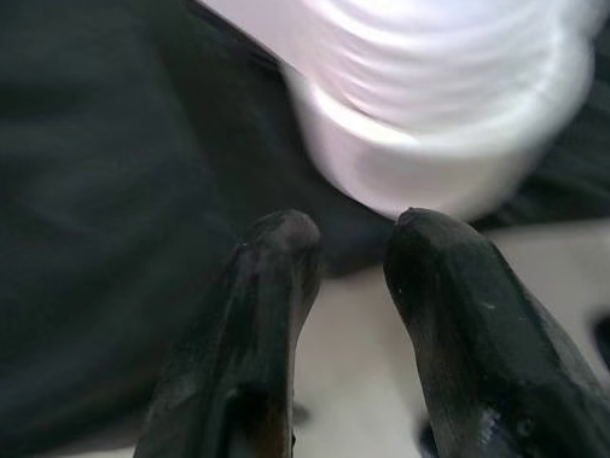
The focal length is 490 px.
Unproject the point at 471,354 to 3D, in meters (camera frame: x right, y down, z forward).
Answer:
(0.021, 0.015, 0.061)

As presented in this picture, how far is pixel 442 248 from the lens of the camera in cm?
7.4

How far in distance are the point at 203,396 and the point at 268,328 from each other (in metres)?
0.012

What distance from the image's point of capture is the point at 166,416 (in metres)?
0.061

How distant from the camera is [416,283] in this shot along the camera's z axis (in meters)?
0.082

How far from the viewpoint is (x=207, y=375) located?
61 millimetres

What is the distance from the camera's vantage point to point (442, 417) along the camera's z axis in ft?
0.241

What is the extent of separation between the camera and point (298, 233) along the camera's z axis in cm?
8.7

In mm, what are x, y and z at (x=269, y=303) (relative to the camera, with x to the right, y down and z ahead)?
(-5, 10, 68)

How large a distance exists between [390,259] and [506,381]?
4.3 cm

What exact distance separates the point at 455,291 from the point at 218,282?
0.112 ft

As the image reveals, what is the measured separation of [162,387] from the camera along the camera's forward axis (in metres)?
0.065

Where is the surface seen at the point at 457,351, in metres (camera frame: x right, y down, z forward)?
(0.020, 0.016, 0.065)

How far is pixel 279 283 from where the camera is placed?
7.2 centimetres

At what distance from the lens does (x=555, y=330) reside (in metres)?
0.063
